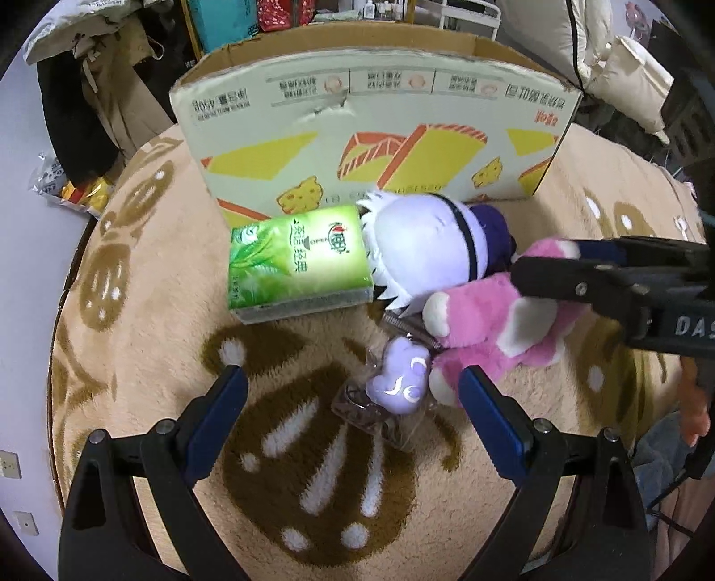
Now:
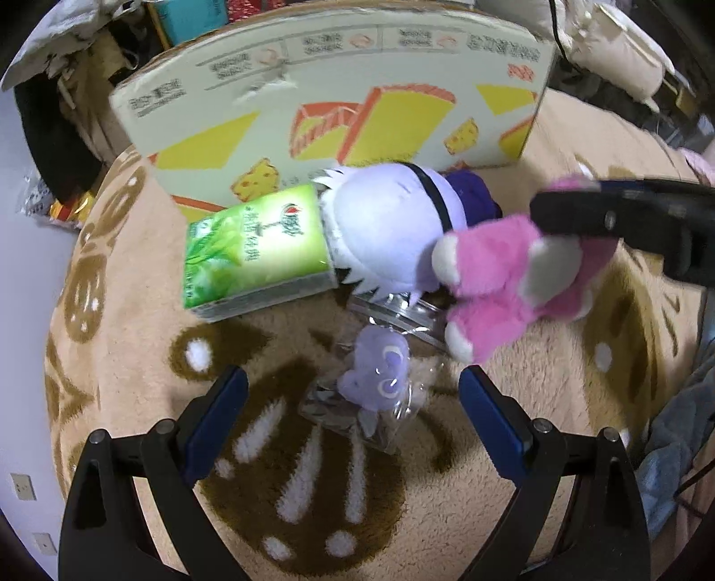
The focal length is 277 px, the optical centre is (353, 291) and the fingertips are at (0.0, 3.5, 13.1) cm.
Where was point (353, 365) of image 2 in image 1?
[381, 372]
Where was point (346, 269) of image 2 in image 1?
[383, 287]
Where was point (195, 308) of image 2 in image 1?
[238, 310]
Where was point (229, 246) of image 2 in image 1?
[277, 255]
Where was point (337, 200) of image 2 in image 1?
[378, 223]
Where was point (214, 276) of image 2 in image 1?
[262, 282]
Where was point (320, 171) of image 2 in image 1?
[361, 193]
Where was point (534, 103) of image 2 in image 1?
[554, 146]
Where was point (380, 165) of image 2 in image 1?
[418, 195]
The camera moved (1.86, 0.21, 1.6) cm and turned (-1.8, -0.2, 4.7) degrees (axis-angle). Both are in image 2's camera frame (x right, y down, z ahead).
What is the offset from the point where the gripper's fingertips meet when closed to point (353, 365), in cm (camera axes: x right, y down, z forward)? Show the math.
In image 1: (381, 372)
Lens distortion: small
Without the rotation = (381, 372) rotated by (1.8, 0.2, -4.7) degrees = (388, 360)
Shift in x = 388 - 353 = 35 px
Pixels from centre = 388 - 353 = 35 px
Depth = (focal length * move right - pixels from centre * move ahead) / shift = (277 * 1.86 - 35 * 1.6) / 35 = (515.22 - 56) / 35 = 459.22 / 35 = 13.1 cm
Right of the camera = (x - centre x) * depth / focal length = (353 - 353) * 13.1 / 277 = 0.0 cm
Down from the camera = (y - centre y) * depth / focal length = (365 - 291) * 13.1 / 277 = 3.5 cm
From the fingertips = (right, down, depth) - fingertips = (0.0, 3.5, 13.1) - (0.0, 3.5, 13.1) = (0.0, 0.0, 0.0) cm
Between the fingers? yes
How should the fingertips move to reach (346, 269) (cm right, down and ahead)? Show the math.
In image 1: (383, 287)
Lens distortion: small
Without the rotation = (383, 287) rotated by (1.8, 0.2, -4.7) degrees = (383, 276)
Shift in x = 383 - 346 = 37 px
Pixels from centre = 383 - 353 = 30 px
Depth = (focal length * move right - pixels from centre * move ahead) / shift = (277 * 1.86 - 30 * 1.6) / 37 = (515.22 - 48) / 37 = 467.22 / 37 = 12.6 cm
Right of the camera = (x - centre x) * depth / focal length = (346 - 353) * 12.6 / 277 = -0.3 cm
Down from the camera = (y - centre y) * depth / focal length = (269 - 291) * 12.6 / 277 = -1.0 cm
From the fingertips = (right, down, depth) - fingertips = (-0.3, -1.0, 12.6) - (0.0, 3.5, 13.1) = (-0.3, -4.5, -0.5) cm
Between the fingers? no
